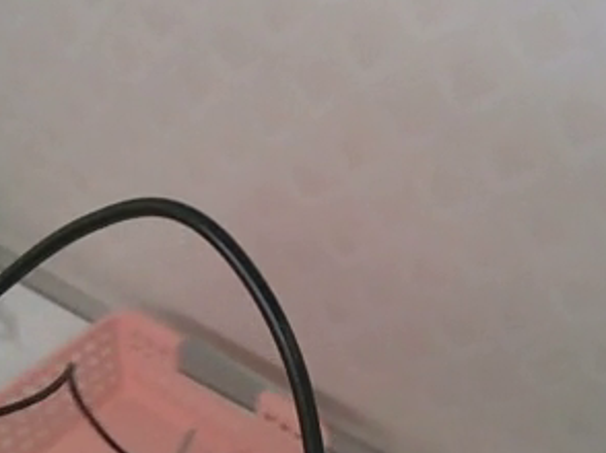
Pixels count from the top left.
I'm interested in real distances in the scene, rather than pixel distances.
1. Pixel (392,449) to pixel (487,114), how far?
about 31.6 cm
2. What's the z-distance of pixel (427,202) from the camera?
about 50.9 cm
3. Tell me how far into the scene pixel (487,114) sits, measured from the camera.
about 45.7 cm
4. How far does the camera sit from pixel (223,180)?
about 60.4 cm
